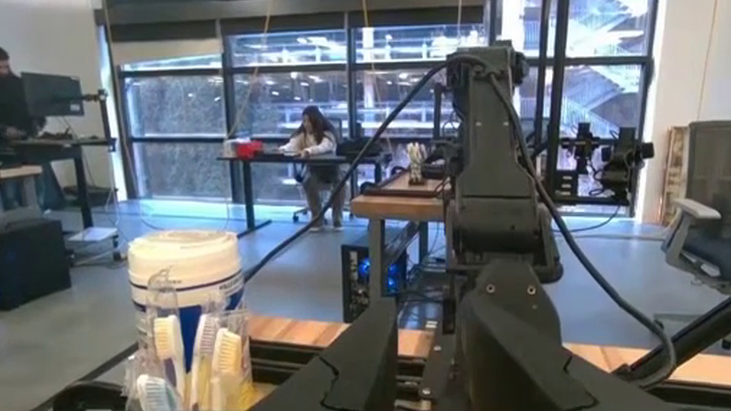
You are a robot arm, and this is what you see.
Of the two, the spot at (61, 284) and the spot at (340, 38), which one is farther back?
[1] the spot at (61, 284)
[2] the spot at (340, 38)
[2]
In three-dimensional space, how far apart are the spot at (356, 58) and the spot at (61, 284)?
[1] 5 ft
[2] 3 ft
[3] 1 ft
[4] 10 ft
[4]
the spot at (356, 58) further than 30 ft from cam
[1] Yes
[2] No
[2]
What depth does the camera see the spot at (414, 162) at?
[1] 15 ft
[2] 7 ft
[2]
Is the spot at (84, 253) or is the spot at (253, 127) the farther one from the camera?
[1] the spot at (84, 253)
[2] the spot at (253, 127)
[2]
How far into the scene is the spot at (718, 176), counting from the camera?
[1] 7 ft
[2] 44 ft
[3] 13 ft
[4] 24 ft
[1]
